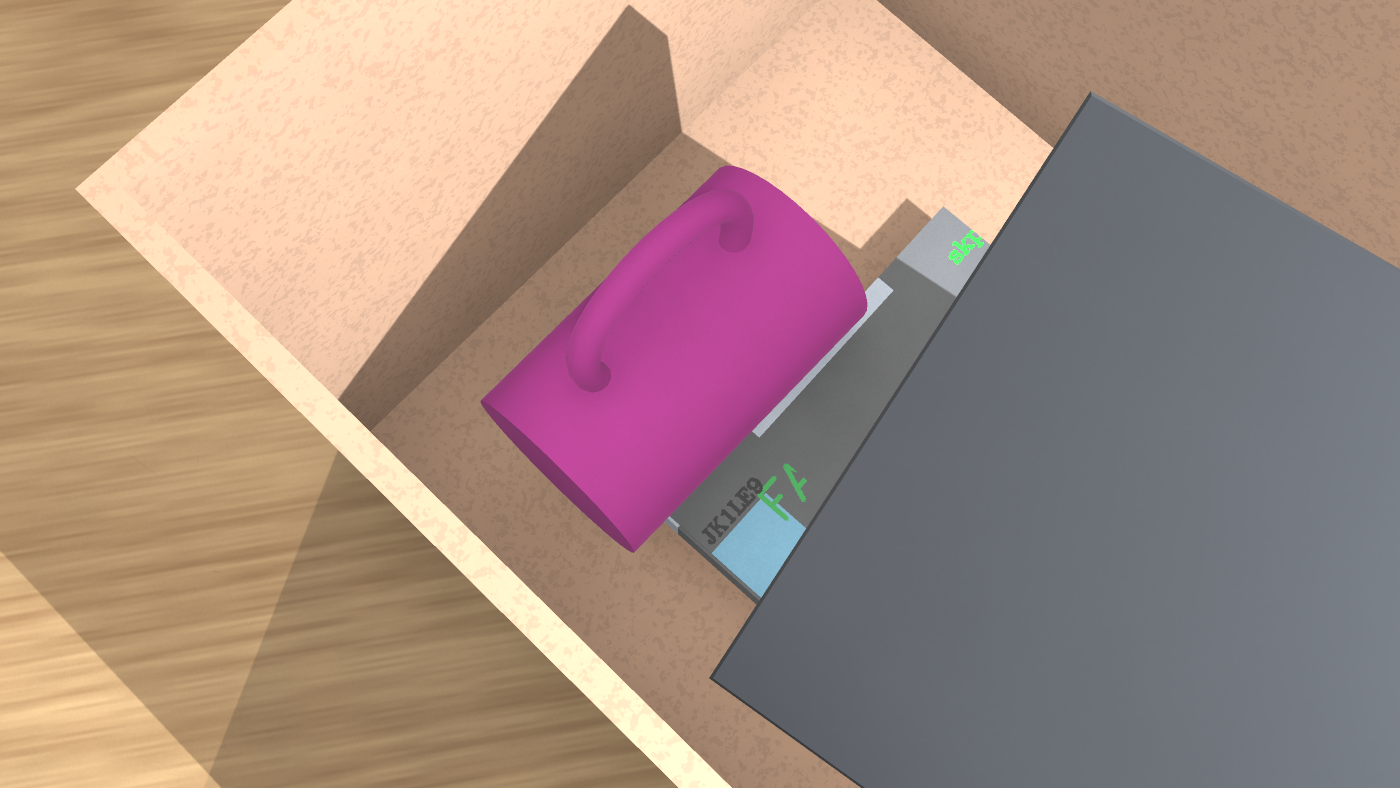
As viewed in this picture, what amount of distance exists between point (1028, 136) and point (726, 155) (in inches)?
4.39

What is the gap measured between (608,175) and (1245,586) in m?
0.275

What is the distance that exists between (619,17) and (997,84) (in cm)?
17.2

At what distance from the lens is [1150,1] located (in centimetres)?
40.8

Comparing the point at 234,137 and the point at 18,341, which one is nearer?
the point at 234,137

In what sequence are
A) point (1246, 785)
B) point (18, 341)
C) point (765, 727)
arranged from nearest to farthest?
point (1246, 785) → point (765, 727) → point (18, 341)

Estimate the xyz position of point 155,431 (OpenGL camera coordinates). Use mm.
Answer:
(-189, -13, -483)

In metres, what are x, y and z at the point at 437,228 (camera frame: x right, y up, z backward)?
(-0.076, 0.048, -0.402)

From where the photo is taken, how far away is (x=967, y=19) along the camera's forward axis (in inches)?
19.22

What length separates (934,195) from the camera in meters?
0.505

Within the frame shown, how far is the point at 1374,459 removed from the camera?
0.267 meters

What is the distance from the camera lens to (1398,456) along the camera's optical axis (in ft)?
0.874

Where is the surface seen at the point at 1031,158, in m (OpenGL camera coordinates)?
(0.122, 0.086, -0.509)

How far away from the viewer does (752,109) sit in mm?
513

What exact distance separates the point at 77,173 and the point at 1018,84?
13.47 inches

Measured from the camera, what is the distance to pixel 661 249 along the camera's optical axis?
389mm

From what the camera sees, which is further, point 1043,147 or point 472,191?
point 1043,147

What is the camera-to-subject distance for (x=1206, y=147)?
0.441m

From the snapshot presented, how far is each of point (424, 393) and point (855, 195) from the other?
17.0 centimetres

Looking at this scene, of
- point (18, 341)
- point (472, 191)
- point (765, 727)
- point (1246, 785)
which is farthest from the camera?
point (18, 341)

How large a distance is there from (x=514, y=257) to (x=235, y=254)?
0.502ft

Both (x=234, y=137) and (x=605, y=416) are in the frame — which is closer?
(x=234, y=137)

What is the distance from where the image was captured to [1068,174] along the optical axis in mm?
281
